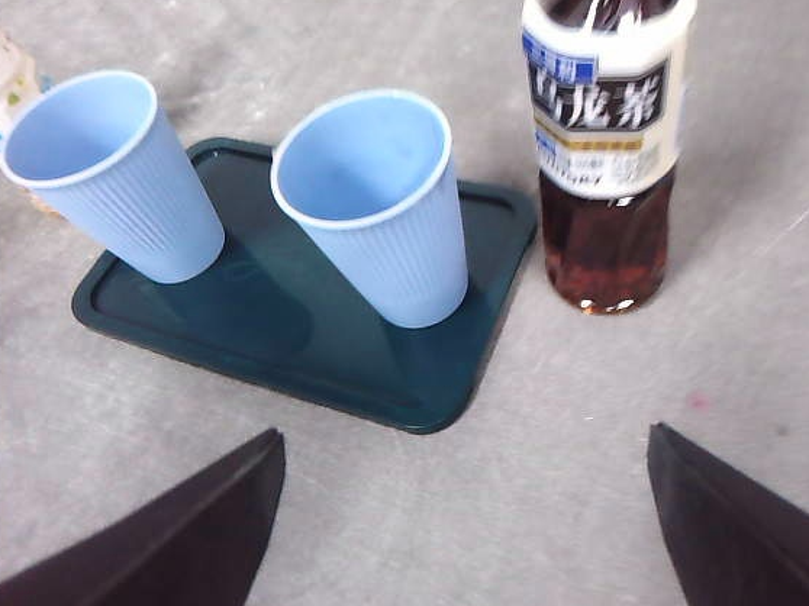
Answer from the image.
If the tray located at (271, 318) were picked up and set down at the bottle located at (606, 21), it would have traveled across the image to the right.
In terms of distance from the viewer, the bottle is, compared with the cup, closer.
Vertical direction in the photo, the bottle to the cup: down.
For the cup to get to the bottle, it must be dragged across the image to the right.
